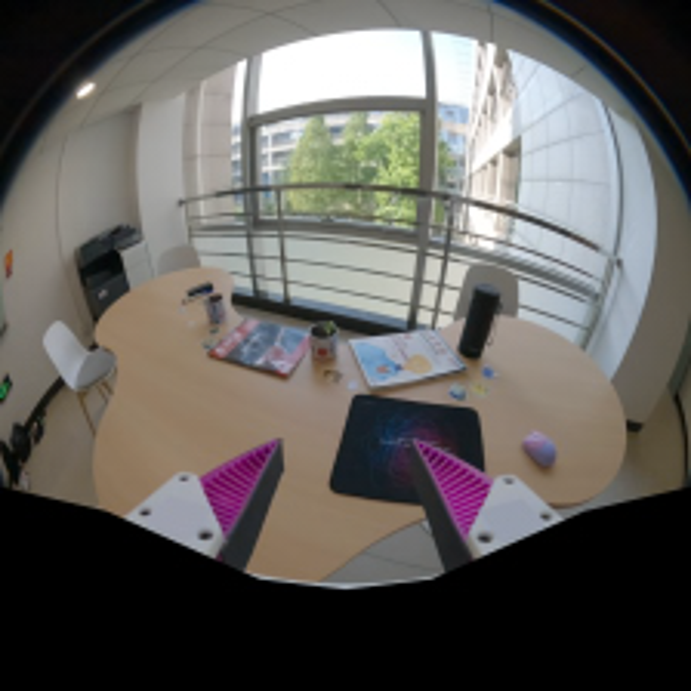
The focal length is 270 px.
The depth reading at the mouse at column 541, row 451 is 0.43 m.
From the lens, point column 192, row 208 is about 2.31 m away.
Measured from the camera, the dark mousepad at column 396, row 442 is 0.51 m away.
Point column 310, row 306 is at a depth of 2.26 m.
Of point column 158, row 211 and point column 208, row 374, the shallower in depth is point column 208, row 374.
